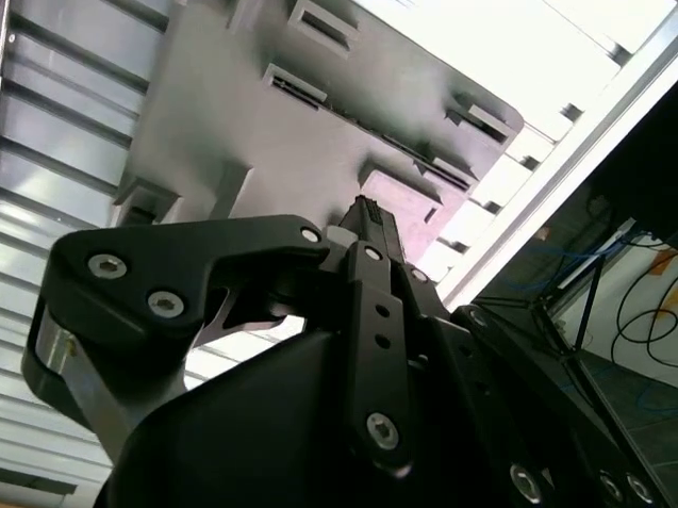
**Compute the depth of the spot at (612,128) in camera coordinates. (in millimeters) Reply in plain English.**
From the lens, the spot at (612,128) is about 281 millimeters away.

**What distance separates the spot at (282,432) from the camera in millimeters? Reply in plain English.**
Measured from the camera, the spot at (282,432) is 66 millimeters away.

**farther from camera: the spot at (72,329) or the spot at (639,321)? Reply in plain English.**
Of the spot at (72,329) and the spot at (639,321), the one sitting further away is the spot at (639,321).

**Could you work out the distance between the spot at (282,432) and the spot at (502,66) in millimeters? Reply in plain English.**
The Euclidean distance from the spot at (282,432) to the spot at (502,66) measures 261 millimeters.

**Out of the spot at (85,302) and the spot at (502,66), which is closer in? Reply in plain English.**
Looking at the spot at (85,302) and the spot at (502,66), what sits nearer the lens is the spot at (85,302).

**Please report the distance between the lens and the spot at (544,174). (in millimeters) Reply in plain English.**
The camera sees the spot at (544,174) at a depth of 299 millimeters.

